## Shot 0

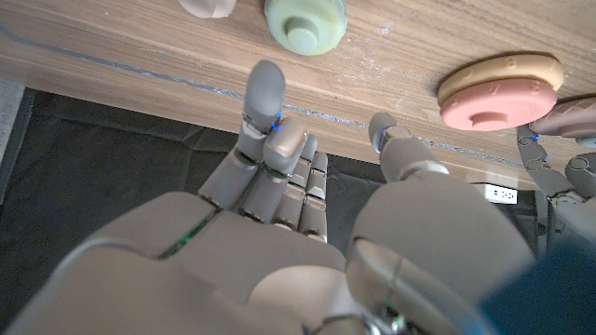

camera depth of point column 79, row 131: 51 cm
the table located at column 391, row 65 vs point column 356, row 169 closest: the table located at column 391, row 65
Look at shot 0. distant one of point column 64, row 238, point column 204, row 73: point column 64, row 238
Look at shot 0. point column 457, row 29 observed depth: 16 cm
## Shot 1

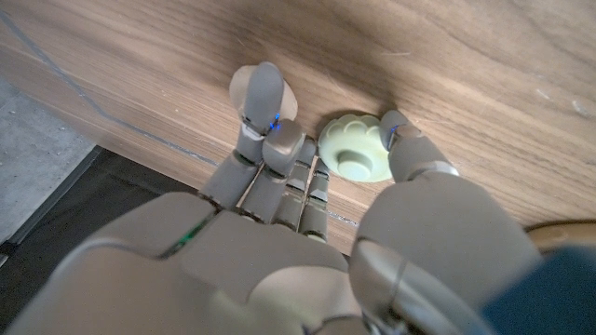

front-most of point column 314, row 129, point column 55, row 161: point column 314, row 129
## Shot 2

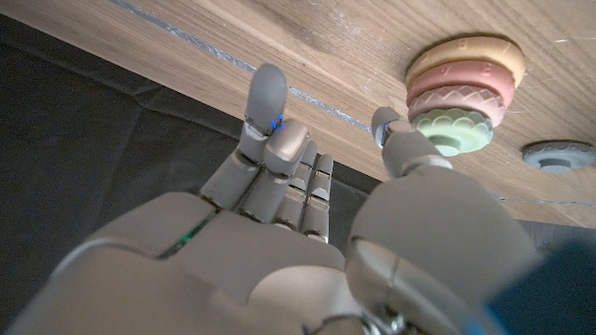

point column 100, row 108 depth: 46 cm
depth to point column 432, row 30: 18 cm
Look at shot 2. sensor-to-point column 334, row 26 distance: 20 cm
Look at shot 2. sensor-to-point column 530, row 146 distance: 28 cm
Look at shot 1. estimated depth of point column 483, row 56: 8 cm
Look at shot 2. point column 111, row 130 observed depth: 46 cm
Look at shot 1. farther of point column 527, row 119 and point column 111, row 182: point column 111, row 182
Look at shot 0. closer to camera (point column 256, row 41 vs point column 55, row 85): point column 256, row 41
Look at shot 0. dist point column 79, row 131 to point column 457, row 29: 75 cm
